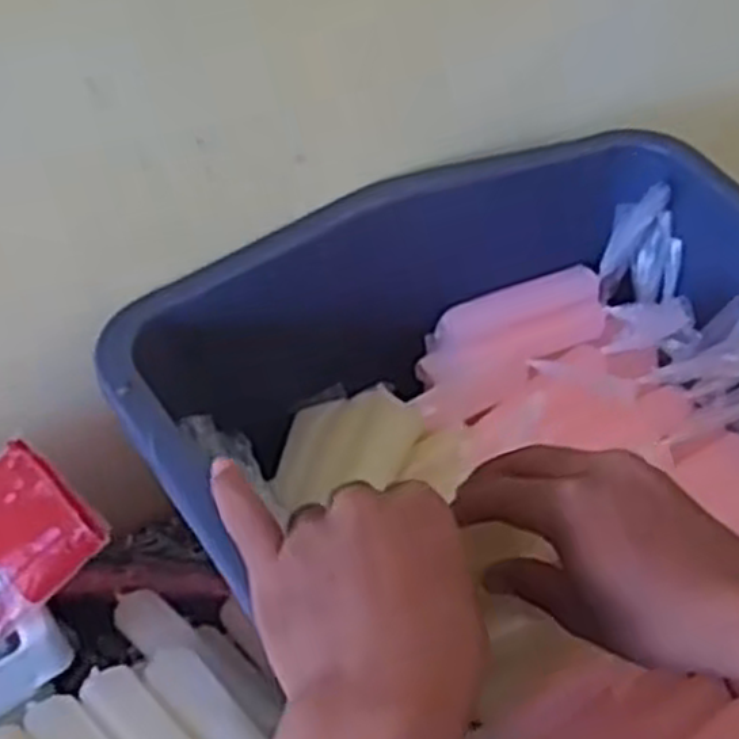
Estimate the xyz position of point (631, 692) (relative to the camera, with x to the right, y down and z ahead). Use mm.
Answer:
(130, 161, 481)

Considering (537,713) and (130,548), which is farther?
(130,548)

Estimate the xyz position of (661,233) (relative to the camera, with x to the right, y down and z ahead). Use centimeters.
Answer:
(18.1, -8.3, 62.6)

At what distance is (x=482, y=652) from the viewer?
36.1cm

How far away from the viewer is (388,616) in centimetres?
34.7

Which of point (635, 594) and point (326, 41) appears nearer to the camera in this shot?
point (635, 594)

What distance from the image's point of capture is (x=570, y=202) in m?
0.634

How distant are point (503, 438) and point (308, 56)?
24.0cm

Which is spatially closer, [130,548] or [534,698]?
[534,698]

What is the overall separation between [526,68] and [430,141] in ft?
0.247

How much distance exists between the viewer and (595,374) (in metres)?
0.588

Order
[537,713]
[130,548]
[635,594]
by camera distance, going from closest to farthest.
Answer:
1. [635,594]
2. [537,713]
3. [130,548]

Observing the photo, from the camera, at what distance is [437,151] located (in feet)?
2.164

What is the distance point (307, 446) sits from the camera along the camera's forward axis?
580 mm

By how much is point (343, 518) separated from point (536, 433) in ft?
0.679

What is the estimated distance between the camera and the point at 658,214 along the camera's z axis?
2.037 ft

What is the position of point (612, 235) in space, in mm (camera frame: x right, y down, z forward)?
(152, -83, 637)

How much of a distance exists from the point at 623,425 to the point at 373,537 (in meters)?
0.239

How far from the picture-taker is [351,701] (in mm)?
321

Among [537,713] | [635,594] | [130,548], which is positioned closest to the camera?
[635,594]

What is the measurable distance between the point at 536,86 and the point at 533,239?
0.319 ft

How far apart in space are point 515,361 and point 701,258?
0.128m

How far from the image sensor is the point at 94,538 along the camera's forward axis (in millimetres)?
462
